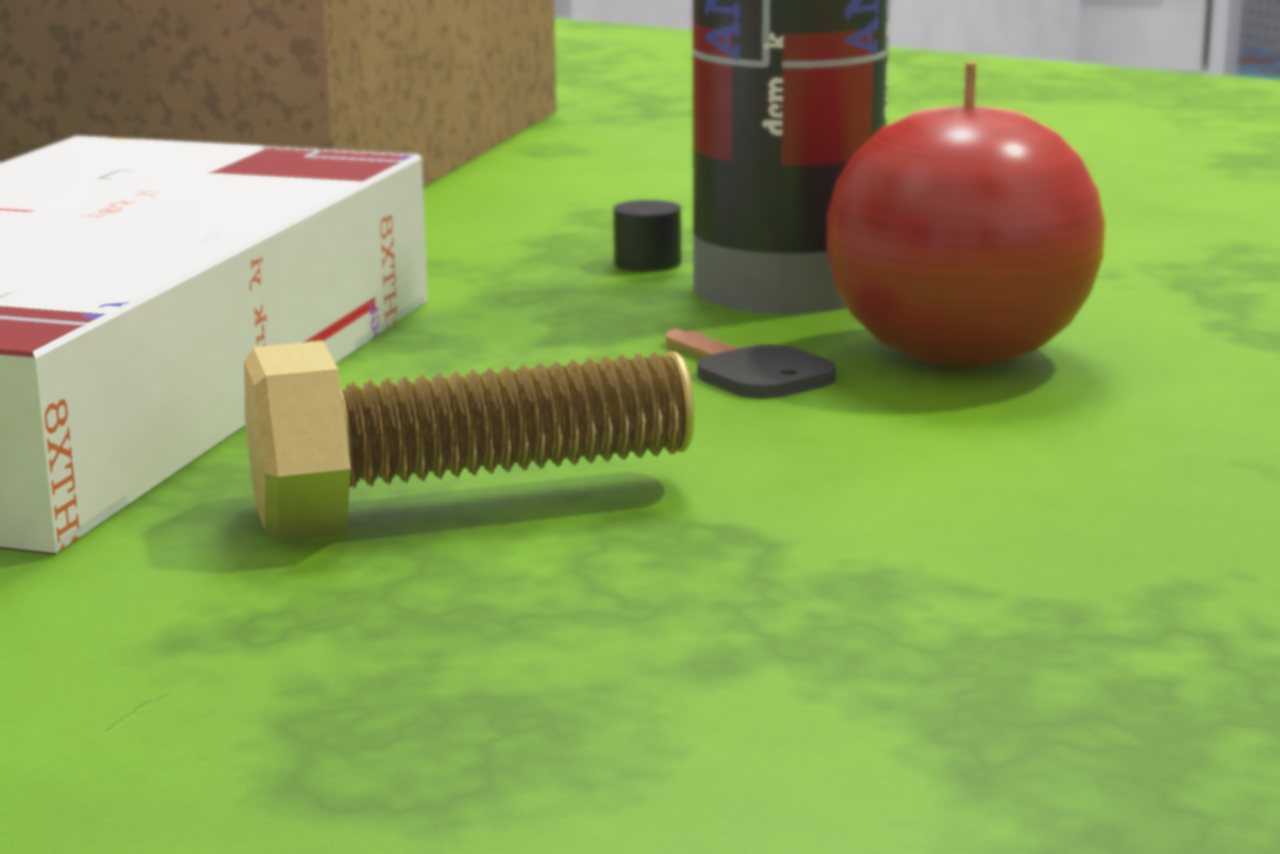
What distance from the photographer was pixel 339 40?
0.59 meters

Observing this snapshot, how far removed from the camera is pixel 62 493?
0.38 metres

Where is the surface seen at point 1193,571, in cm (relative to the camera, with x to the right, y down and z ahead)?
(9.5, 2.5, 37.0)

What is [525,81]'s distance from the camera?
74.4 cm

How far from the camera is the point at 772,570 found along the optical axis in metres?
0.37

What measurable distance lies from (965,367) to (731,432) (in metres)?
0.07

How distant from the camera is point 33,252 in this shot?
0.44 meters

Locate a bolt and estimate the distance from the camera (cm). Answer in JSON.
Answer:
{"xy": [441, 425], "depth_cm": 39.1}

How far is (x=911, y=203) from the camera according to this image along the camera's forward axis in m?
0.46

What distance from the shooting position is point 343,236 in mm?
486

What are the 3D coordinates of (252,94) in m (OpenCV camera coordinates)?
(-0.107, -0.091, 0.595)

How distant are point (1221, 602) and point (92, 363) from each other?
0.20 metres

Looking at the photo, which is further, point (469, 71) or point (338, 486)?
point (469, 71)

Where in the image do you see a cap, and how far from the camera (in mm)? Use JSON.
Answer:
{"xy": [647, 235], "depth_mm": 561}

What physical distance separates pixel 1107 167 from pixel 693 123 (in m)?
0.20

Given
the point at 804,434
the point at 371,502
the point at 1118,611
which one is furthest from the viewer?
the point at 804,434

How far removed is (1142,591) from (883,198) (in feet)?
0.42

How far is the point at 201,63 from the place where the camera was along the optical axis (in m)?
0.60

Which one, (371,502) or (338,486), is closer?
(338,486)
